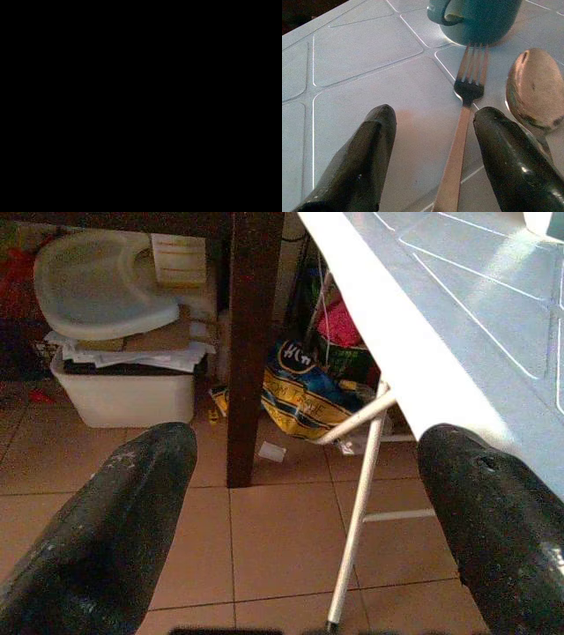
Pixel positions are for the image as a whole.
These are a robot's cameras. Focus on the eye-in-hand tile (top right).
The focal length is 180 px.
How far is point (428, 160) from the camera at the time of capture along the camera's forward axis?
0.096 m

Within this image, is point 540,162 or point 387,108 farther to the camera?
point 387,108

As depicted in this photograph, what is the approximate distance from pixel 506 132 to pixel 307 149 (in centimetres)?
10.5

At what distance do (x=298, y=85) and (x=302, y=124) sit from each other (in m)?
0.043

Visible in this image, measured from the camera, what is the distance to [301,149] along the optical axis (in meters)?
0.101

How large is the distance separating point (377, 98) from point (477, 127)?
7.1 centimetres

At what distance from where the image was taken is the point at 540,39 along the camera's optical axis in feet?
0.613

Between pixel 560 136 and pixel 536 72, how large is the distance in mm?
42

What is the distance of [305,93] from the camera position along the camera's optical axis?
13.2 cm

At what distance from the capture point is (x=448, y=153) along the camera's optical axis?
0.098m

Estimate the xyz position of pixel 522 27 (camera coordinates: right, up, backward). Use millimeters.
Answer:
(116, 89, -203)

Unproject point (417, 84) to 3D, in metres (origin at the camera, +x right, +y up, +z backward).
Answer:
(-0.004, 0.015, -0.136)

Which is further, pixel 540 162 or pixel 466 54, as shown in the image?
pixel 466 54

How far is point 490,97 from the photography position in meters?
0.127

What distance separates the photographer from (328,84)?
139mm

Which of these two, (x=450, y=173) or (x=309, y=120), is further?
(x=309, y=120)

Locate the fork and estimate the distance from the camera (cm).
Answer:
(458, 141), 10.2 cm

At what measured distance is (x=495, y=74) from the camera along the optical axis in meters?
0.144
